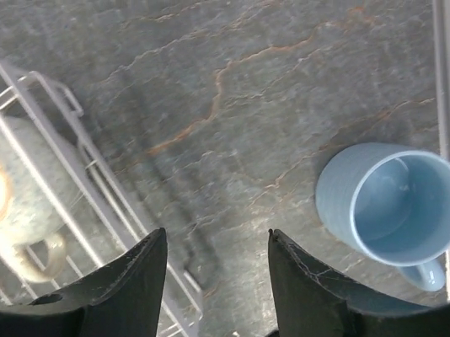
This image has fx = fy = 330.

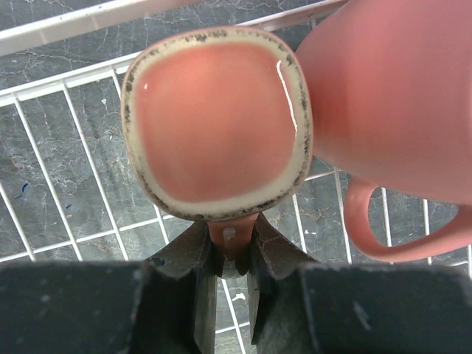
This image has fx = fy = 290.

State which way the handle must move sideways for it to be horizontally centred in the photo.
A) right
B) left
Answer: B
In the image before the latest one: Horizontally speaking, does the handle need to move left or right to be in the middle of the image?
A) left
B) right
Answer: A
